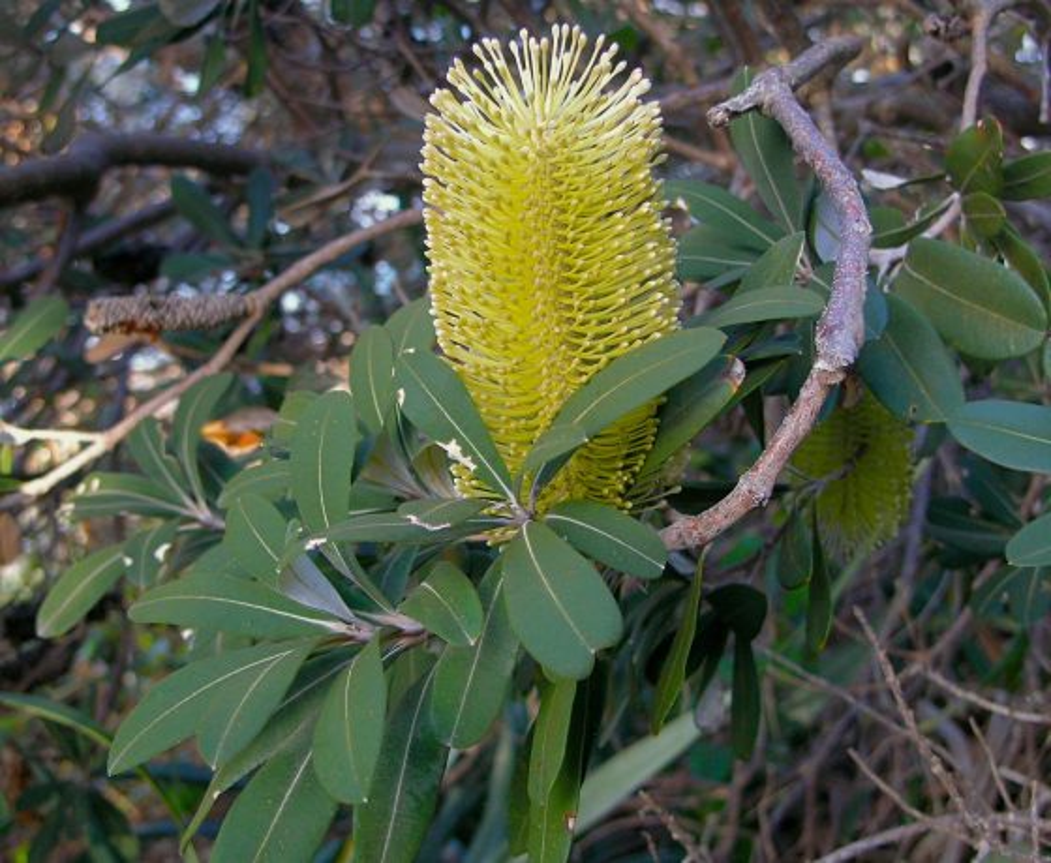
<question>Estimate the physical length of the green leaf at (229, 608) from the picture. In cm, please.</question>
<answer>6.0 centimetres</answer>
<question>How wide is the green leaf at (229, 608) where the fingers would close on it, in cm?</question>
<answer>1.6 centimetres</answer>
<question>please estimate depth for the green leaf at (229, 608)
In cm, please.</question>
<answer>50.2 centimetres</answer>
